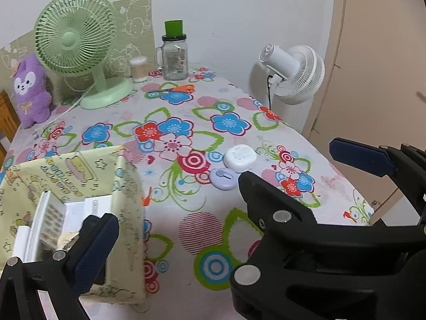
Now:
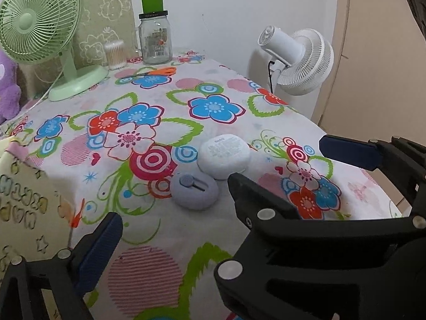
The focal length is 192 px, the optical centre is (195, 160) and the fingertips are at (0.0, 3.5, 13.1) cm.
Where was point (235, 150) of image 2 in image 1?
[247, 155]
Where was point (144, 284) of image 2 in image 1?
[200, 233]
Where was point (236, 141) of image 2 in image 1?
[248, 149]
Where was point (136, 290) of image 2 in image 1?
[196, 238]
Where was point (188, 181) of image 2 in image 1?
[221, 173]
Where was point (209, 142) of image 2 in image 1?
[231, 149]
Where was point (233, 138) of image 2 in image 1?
[246, 147]
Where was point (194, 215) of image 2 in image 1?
[225, 193]
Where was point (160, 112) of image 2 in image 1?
[191, 126]
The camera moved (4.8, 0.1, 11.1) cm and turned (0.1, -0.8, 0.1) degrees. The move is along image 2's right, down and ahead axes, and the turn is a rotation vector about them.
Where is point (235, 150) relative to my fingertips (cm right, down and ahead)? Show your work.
Same point in image 1: (247, 155)
Lens distortion: too large to triangulate
Depth ~ 18.0 cm
Right of the camera = (x - centre x) * depth / focal length = (235 - 195) * 18.0 / 192 = 3.8 cm
Down from the camera = (y - centre y) * depth / focal length = (150 - 160) * 18.0 / 192 = -0.9 cm
From the fingertips = (right, down, depth) - fingertips = (3.8, -0.9, 18.0) - (0.0, 3.5, 13.1) = (3.8, -4.4, 4.9) cm
Would the fingertips close on that exact spot? no
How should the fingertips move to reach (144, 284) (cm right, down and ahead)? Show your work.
Same point in image 1: (200, 233)
Lens distortion: too large to triangulate
Depth ~ 11.6 cm
Right of the camera ~ -3.7 cm
Down from the camera ~ 9.0 cm
From the fingertips = (right, down, depth) - fingertips = (-3.7, 9.0, 11.6) - (0.0, 3.5, 13.1) = (-3.7, 5.5, -1.5) cm
Would the fingertips close on that exact spot? no
